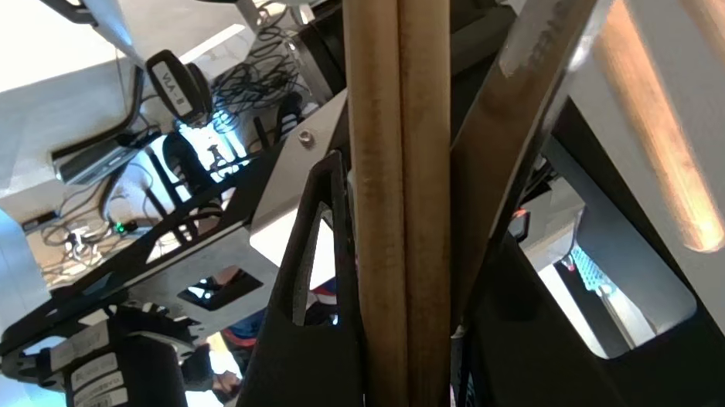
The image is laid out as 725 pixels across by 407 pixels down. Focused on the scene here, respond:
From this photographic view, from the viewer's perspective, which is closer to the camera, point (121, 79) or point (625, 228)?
point (625, 228)

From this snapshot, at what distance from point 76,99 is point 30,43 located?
0.219 m

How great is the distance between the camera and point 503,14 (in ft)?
1.150

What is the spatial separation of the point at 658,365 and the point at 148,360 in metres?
0.329

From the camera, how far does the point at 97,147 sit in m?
1.246

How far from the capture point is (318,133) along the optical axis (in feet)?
1.157

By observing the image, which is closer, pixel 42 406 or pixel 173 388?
pixel 173 388

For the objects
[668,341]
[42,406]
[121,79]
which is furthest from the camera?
[121,79]

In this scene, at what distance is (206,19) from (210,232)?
15.01 inches

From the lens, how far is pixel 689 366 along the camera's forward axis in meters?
0.251

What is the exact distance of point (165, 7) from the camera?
552 millimetres

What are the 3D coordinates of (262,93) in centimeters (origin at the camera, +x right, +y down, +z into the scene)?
(-28.6, -31.2, 140.4)

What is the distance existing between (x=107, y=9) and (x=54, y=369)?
371 mm

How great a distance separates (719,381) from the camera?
0.246 meters

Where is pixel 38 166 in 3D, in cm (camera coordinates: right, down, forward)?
(-81.3, -9.3, 120.7)

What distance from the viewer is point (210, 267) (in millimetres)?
367

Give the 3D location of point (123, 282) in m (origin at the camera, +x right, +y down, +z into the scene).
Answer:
(-0.169, 0.055, 0.346)

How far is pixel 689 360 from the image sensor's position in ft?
0.825

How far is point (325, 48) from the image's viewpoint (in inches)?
16.02

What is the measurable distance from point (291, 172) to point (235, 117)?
116.1cm

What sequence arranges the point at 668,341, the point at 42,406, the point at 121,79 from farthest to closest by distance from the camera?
the point at 121,79 → the point at 42,406 → the point at 668,341

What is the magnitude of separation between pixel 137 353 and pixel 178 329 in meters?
0.046

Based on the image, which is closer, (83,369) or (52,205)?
(83,369)
